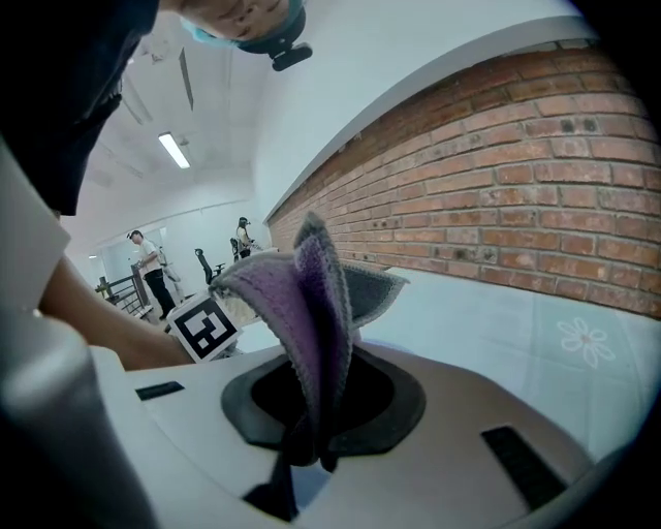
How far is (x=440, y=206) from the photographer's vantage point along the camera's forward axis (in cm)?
45.7

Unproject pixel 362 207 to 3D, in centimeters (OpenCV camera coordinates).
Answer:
(16.9, -29.3, 80.1)

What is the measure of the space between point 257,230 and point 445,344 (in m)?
3.680

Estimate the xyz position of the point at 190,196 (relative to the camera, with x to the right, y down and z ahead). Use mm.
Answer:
(-2958, -1375, 2499)

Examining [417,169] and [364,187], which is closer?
[417,169]

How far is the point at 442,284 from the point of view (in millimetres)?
450

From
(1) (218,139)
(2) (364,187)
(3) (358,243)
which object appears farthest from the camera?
(1) (218,139)

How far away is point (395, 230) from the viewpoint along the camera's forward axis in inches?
25.92

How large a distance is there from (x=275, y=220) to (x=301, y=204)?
131.2 centimetres

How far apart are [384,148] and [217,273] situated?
10.597 feet

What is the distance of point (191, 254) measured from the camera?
8.767 ft

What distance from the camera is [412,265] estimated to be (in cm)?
61.9

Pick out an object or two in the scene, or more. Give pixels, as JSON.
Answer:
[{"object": "purple cloth", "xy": [310, 301]}]

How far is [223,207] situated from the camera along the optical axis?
286.9 cm

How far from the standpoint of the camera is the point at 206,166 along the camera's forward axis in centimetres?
254.7

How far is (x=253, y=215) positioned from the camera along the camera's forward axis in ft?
10.497

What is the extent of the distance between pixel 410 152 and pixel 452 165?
0.574 ft

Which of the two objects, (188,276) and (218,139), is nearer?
(218,139)
